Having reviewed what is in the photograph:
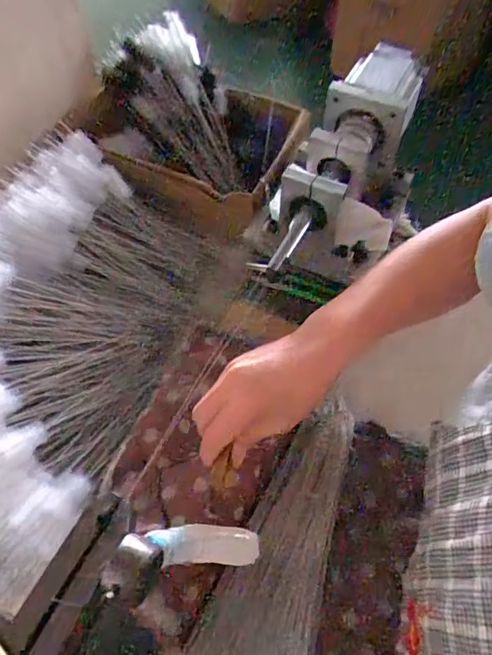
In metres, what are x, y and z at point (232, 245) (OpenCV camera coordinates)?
(-0.016, -0.097, 0.612)

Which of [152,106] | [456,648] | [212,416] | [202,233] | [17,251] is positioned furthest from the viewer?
[152,106]

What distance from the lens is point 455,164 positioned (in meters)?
0.591

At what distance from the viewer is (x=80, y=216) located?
54.8cm

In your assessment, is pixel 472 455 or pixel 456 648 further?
pixel 472 455

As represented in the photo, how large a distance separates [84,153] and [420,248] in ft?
1.288

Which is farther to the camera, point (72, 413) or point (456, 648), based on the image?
point (72, 413)

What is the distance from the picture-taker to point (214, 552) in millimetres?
376

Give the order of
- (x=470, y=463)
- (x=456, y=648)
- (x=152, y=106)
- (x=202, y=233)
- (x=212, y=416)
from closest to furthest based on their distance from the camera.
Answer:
(x=456, y=648) < (x=470, y=463) < (x=212, y=416) < (x=202, y=233) < (x=152, y=106)

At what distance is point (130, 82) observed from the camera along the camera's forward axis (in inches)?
27.06

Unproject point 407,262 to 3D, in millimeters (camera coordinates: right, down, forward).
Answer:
(133, -54, 427)

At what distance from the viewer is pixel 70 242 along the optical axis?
0.537m

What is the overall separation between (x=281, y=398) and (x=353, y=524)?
161mm

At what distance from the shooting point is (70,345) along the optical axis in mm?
495

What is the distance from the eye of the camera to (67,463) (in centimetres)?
44.2

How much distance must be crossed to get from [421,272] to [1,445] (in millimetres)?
359

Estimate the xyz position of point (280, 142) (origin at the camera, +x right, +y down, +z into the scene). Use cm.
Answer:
(4.6, -24.9, 69.4)

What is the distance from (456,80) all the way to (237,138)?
30.0cm

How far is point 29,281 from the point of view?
0.479m

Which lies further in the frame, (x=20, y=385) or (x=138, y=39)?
(x=138, y=39)

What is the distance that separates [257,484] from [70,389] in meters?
0.193

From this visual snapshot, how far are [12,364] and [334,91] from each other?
1.356 feet

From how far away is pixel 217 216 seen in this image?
0.606 metres
